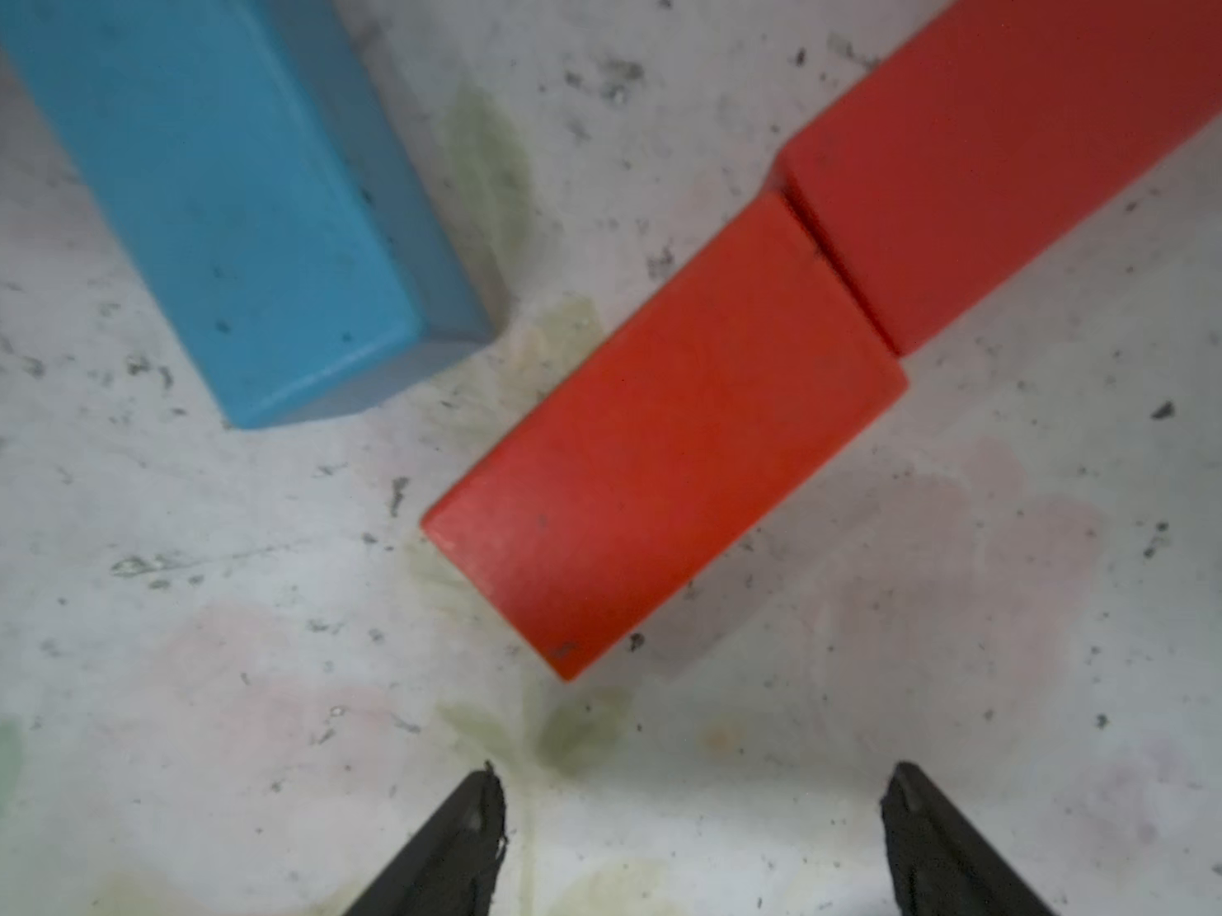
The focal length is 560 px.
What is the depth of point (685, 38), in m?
0.088
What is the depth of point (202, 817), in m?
0.112
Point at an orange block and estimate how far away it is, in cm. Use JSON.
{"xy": [752, 368], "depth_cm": 6.9}
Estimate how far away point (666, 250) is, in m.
0.094
